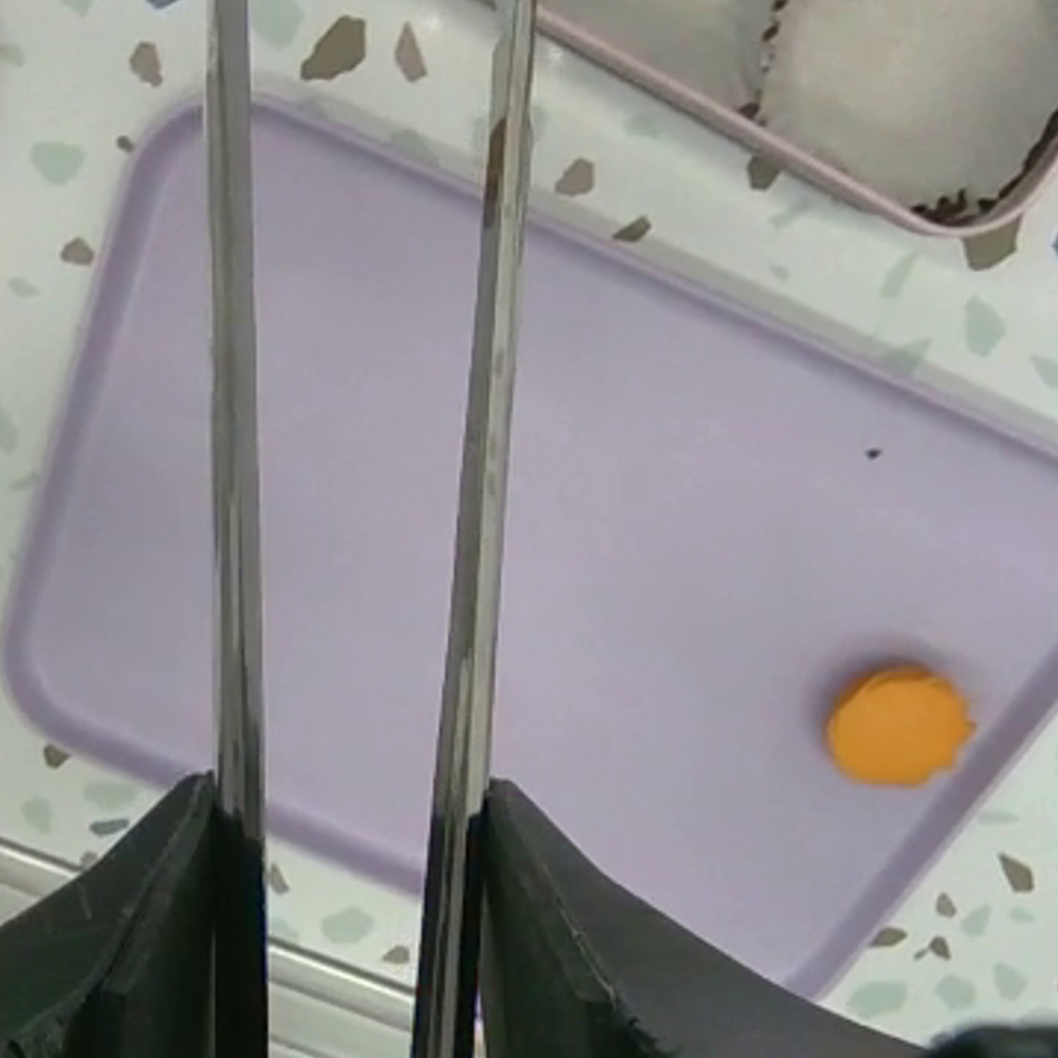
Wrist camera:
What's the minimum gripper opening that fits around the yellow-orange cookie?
4.0 cm.
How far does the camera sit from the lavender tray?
33.9 cm.
